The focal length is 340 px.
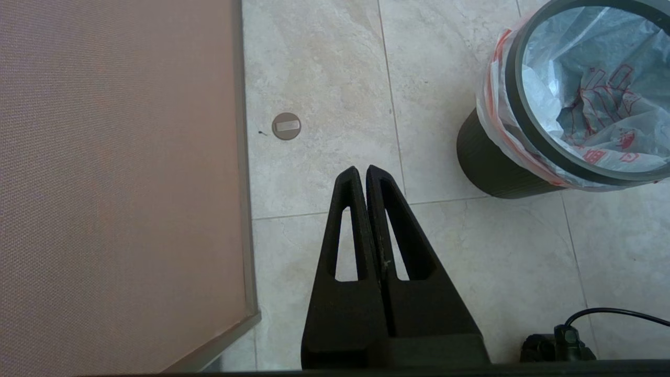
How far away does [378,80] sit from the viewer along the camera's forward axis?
70.8 cm

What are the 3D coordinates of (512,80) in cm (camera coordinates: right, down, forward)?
(21.8, -13.9, 41.7)

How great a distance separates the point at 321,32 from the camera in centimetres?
73.2

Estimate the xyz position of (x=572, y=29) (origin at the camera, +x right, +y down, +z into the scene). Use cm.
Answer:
(31.4, -21.6, 44.5)

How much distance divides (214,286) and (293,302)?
7.50 inches

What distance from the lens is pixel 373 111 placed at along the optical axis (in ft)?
2.275

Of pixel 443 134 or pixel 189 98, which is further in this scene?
pixel 443 134

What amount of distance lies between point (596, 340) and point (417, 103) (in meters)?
0.550

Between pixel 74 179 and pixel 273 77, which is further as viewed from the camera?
pixel 273 77

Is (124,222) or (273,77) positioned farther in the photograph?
(273,77)

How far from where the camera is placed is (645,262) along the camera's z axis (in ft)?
2.119

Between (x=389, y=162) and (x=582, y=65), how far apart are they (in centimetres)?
33.7

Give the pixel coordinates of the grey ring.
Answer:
(516,112)

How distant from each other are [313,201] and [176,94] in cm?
32.6

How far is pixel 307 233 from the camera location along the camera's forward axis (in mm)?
648

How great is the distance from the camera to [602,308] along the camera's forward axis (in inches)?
24.12

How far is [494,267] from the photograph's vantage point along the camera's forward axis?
626mm

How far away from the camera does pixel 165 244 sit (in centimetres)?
35.2
